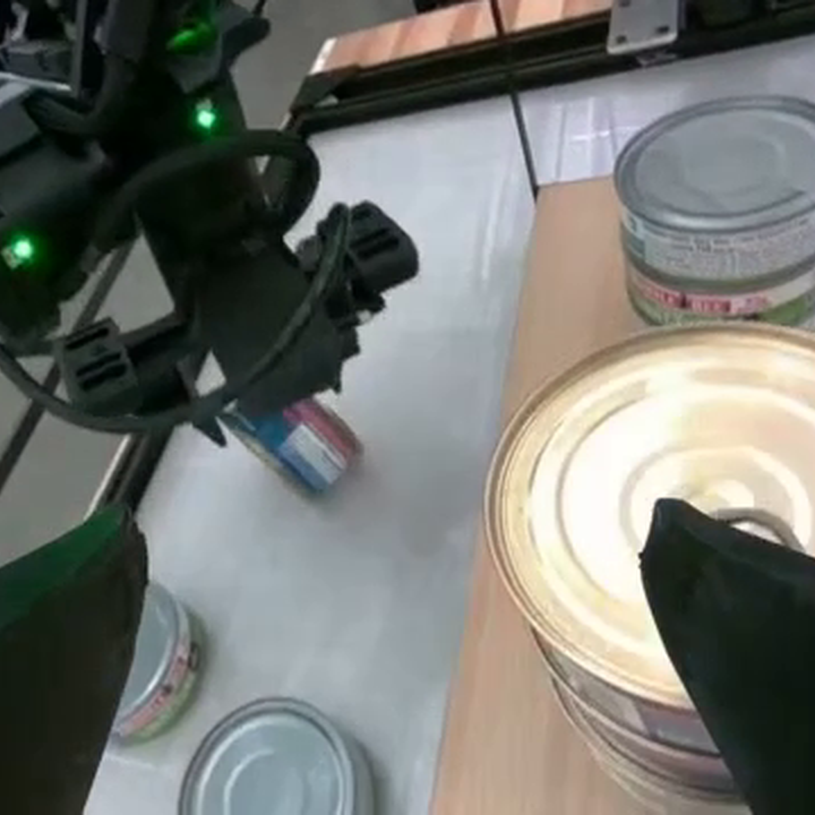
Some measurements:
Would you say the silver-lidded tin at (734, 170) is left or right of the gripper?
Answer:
Right, as far as I can tell.
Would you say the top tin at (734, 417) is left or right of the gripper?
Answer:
Right, as far as I can tell.
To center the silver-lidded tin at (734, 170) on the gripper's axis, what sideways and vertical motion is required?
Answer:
You'd move 0.151 meters to the right and 0.048 meters up.
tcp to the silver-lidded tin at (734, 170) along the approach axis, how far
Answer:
0.209 meters in the pointing direction.
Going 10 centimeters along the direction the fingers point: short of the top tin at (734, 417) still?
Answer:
nope
